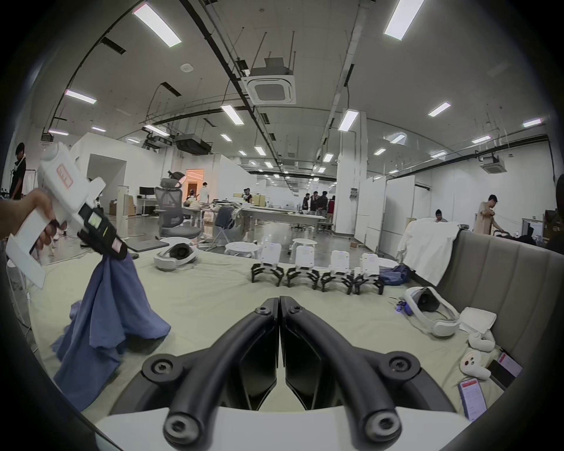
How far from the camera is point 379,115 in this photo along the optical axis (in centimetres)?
501.8

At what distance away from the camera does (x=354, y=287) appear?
75.3 cm

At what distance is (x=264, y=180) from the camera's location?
25.329 ft

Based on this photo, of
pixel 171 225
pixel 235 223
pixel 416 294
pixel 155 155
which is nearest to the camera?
pixel 416 294

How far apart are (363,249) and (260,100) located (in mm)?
4445

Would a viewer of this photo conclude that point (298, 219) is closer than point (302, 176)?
Yes

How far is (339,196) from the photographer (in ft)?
19.207

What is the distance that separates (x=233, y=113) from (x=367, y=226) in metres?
4.904

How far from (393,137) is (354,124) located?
2.020 metres

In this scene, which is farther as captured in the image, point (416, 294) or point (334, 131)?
point (334, 131)

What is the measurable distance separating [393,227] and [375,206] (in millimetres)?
844

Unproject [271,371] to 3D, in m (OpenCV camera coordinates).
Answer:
(-0.006, 0.088, 0.076)

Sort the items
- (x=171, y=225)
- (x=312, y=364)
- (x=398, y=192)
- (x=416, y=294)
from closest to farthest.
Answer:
(x=312, y=364) → (x=416, y=294) → (x=171, y=225) → (x=398, y=192)

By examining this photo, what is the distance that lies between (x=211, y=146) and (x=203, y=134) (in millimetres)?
757

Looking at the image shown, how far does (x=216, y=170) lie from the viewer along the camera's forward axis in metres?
6.823

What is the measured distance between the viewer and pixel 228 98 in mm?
4283

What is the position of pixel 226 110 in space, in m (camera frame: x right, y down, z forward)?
(-1.547, -3.180, 3.727)

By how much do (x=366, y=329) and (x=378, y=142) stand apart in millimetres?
7904

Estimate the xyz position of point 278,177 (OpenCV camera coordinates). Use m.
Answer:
(-0.165, -2.287, 7.683)

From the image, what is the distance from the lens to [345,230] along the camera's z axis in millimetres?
5817

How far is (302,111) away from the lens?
5828 millimetres

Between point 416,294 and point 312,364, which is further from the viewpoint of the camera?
point 416,294

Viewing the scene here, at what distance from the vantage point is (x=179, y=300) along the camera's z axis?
0.486 meters
